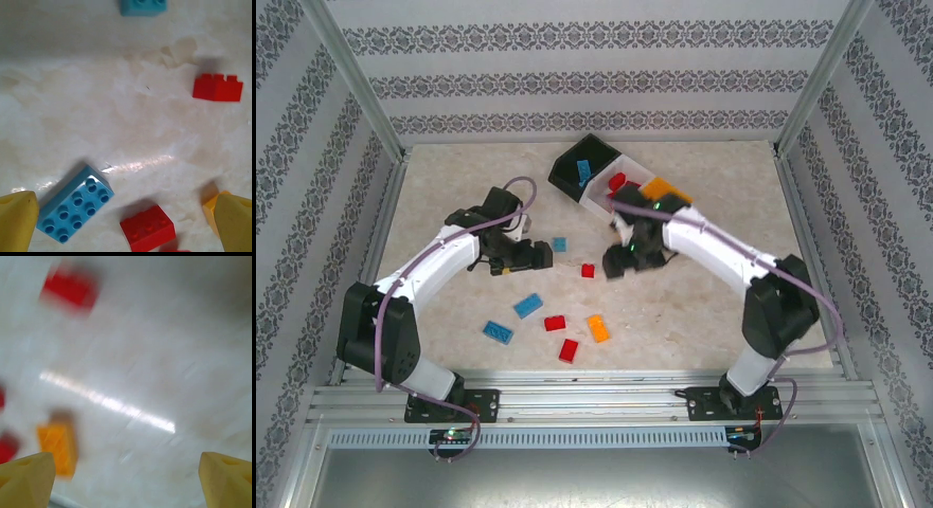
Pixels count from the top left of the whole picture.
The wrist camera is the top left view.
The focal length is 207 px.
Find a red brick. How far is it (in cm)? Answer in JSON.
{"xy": [147, 226], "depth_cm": 20.2}
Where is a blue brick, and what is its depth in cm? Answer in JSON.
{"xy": [75, 204], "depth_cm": 17.3}
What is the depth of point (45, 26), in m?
0.152
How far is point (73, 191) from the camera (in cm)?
17.2
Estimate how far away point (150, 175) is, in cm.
21.8
